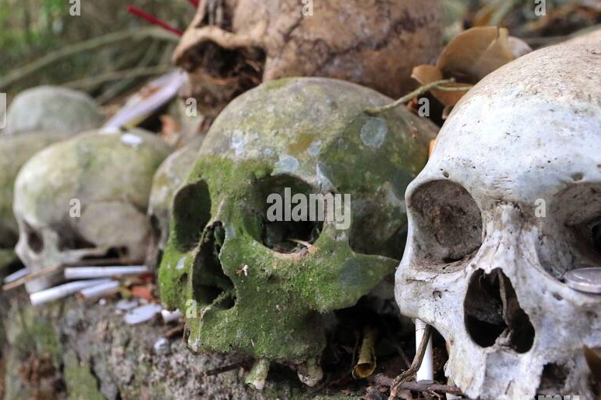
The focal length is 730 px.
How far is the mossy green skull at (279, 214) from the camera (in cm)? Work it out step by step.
Edges: (361, 85), (221, 354)
Physical size ≈ 15.7 cm
Apparent size = √((361 − 221)² + (354 − 85)²) = 303 px
Depth = focal length × physical size ÷ apparent size = 730 × 15.7 ÷ 303 = 37.8 cm
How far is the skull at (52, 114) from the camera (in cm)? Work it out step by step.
Edges: (5, 112), (104, 113)
Physical size ≈ 12.3 cm
Apparent size = √((104 − 5)² + (113 − 112)²) = 99 px
Depth = focal length × physical size ÷ apparent size = 730 × 12.3 ÷ 99 = 90.7 cm
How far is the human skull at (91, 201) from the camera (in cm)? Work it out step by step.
Edges: (54, 143), (54, 285)
Physical size ≈ 12.2 cm
Apparent size = 285 − 143 = 142 px
Depth = focal length × physical size ÷ apparent size = 730 × 12.2 ÷ 142 = 62.7 cm
